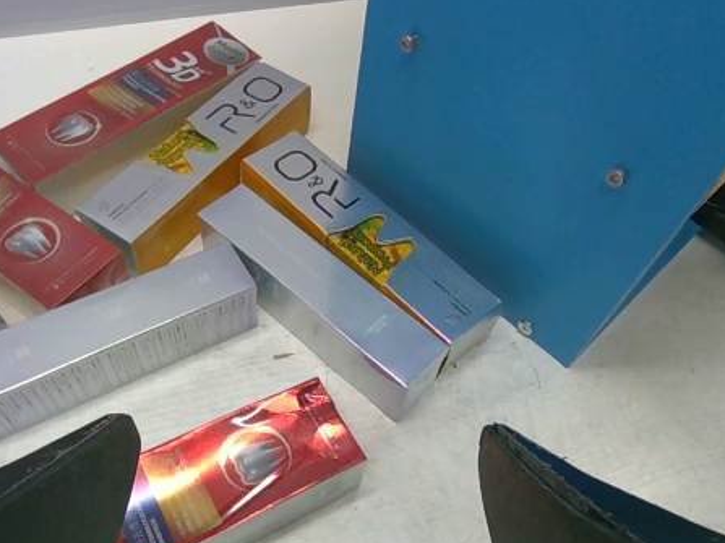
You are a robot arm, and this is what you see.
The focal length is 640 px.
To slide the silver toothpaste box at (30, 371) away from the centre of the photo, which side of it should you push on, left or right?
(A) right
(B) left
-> A
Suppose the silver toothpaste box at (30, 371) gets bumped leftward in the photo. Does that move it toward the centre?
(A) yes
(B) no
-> B
